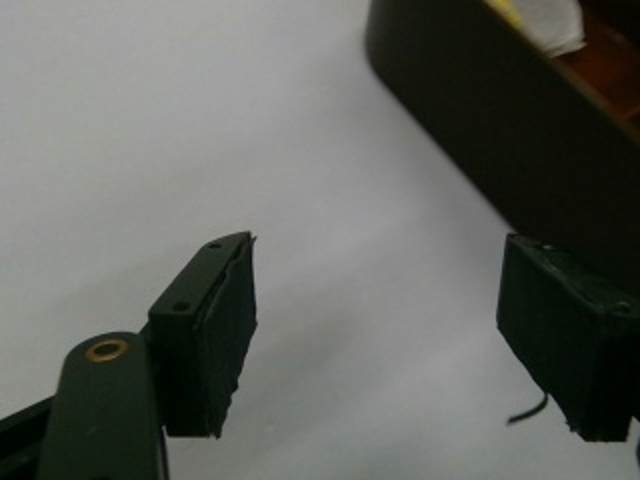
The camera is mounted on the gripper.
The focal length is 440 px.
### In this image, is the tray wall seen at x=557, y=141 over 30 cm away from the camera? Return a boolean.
False

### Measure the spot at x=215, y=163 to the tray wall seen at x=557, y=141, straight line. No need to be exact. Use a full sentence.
The estimated distance from the tray wall seen at x=557, y=141 to the spot at x=215, y=163 is 12 cm.

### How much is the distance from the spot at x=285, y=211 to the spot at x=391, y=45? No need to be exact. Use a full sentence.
A straight line from the spot at x=285, y=211 to the spot at x=391, y=45 would be 8 cm long.

